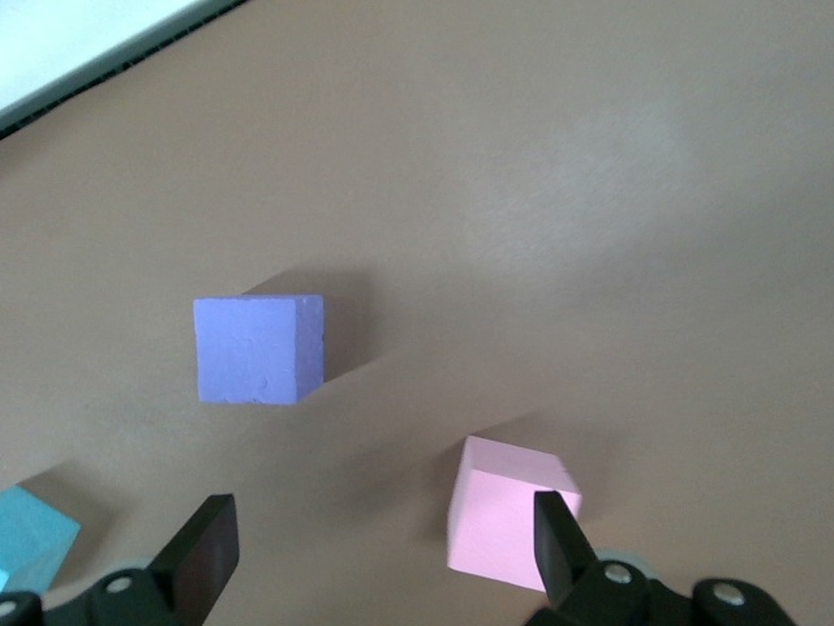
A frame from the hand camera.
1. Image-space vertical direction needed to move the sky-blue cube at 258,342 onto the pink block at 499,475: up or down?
down
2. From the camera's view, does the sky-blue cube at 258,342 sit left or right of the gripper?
left
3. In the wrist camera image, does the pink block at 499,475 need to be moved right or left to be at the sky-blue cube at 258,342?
left
